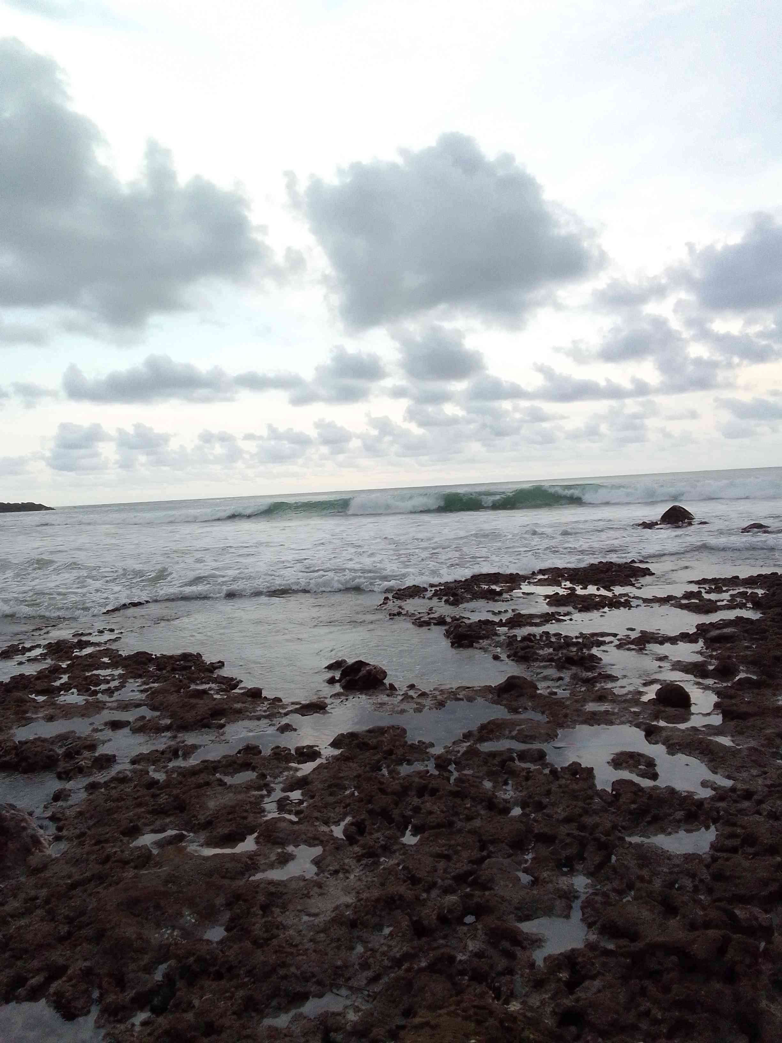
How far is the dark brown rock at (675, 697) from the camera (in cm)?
563.3
